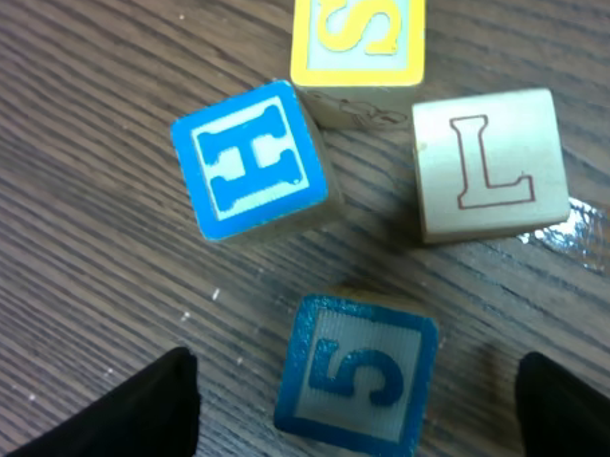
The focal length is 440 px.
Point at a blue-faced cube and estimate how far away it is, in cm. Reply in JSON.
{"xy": [363, 345], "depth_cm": 8.9}
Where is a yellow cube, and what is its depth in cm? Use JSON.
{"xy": [358, 50], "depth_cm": 9.9}
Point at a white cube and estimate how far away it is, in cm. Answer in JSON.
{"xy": [488, 149], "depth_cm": 9.3}
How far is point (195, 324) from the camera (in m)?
0.125
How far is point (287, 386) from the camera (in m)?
0.090
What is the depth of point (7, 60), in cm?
14.1
